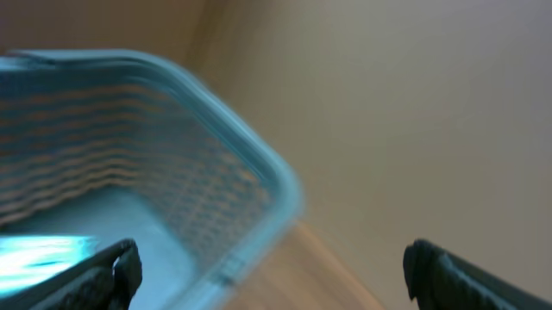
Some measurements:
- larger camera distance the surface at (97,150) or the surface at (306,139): the surface at (306,139)
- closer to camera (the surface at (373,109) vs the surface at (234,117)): the surface at (234,117)
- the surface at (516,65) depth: 421 millimetres
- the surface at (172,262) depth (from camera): 451 millimetres
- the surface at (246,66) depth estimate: 699 millimetres
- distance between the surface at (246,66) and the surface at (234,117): 362 millimetres
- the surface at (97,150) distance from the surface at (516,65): 641 millimetres
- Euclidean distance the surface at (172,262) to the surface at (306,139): 381 millimetres
